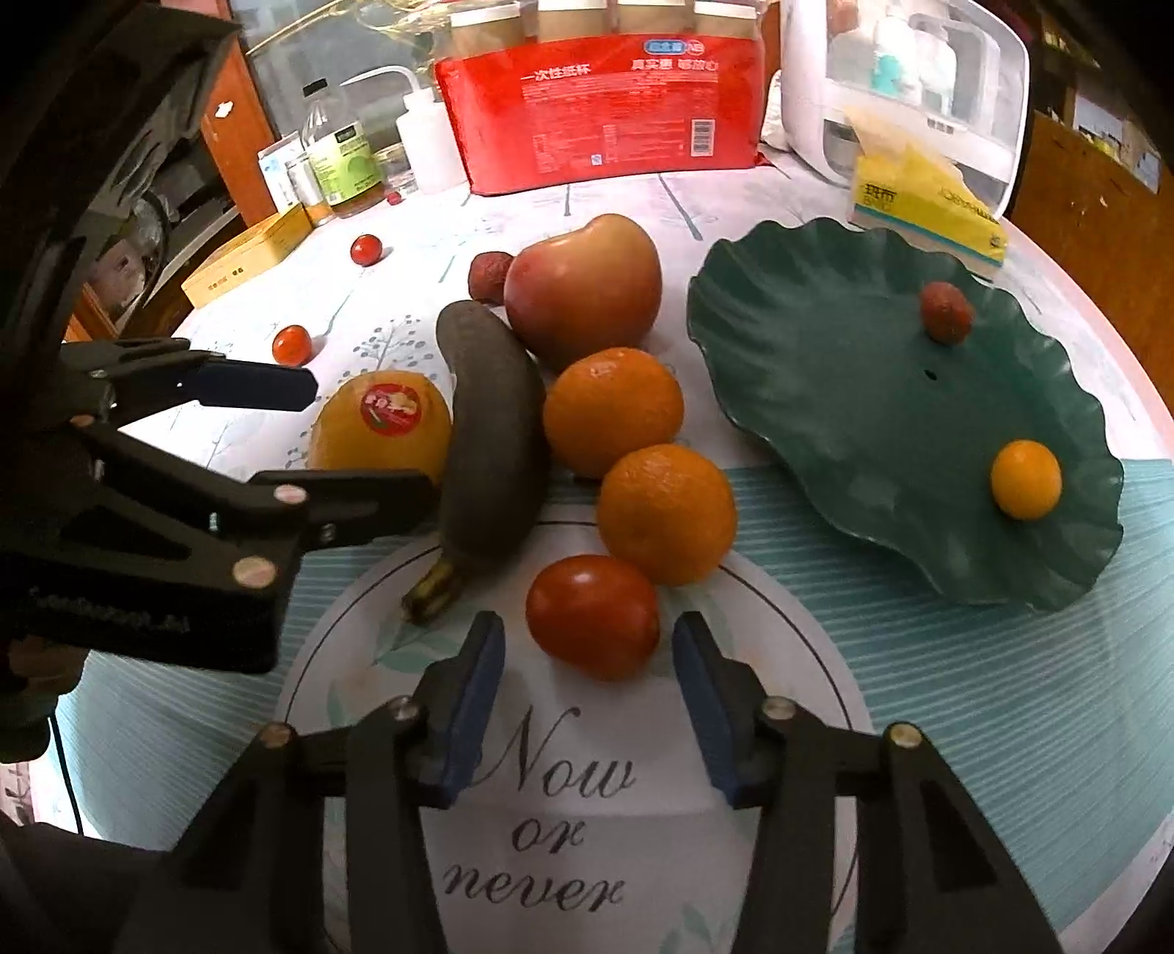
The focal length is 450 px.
Judging from the image, how far is the green leaf-shaped plate at (890, 425) from the large red tomato at (593, 614)? Reply in plain English.
Roughly 14.0 centimetres in a straight line.

will need to grip the large red tomato at (593, 614), how wide is it
Reply in plain English.
It measures about 3.6 centimetres.

checking depth order, the green leaf-shaped plate at (890, 425) or the large red tomato at (593, 614) nearer the camera? Reply in plain English.
The large red tomato is nearer the lens.

